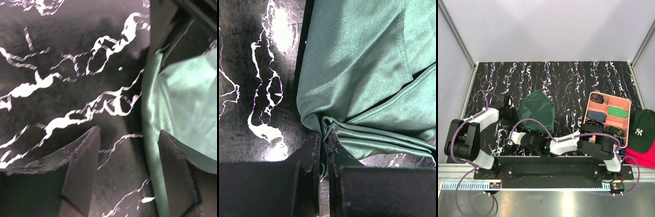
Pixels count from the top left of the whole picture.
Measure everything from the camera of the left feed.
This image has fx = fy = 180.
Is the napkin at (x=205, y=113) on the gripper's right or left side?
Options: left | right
right
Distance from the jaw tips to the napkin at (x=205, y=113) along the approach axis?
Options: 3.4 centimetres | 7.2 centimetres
7.2 centimetres
